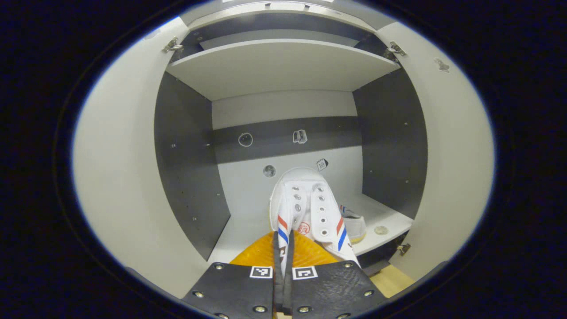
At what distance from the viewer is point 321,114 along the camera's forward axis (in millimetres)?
295

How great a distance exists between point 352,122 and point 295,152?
0.519ft

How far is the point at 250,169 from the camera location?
0.964 feet

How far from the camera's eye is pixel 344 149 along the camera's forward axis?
0.300 meters

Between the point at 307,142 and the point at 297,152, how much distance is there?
31mm

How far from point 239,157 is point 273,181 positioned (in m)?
0.094

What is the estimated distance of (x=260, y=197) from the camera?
301 mm

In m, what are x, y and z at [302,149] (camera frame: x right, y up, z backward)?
(0.039, 0.027, -0.293)

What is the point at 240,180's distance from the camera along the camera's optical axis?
29.5cm

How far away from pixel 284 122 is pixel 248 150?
101mm

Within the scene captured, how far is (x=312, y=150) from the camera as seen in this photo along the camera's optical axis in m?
0.295

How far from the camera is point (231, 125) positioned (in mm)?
287

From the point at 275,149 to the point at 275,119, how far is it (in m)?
0.073

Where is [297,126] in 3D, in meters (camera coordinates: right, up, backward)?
(0.029, 0.082, -0.288)

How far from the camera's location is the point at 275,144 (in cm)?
28.9

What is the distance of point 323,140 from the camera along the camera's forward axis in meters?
0.293

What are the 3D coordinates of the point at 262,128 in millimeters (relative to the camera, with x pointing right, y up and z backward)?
(-46, 76, -285)

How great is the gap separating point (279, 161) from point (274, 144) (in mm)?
41
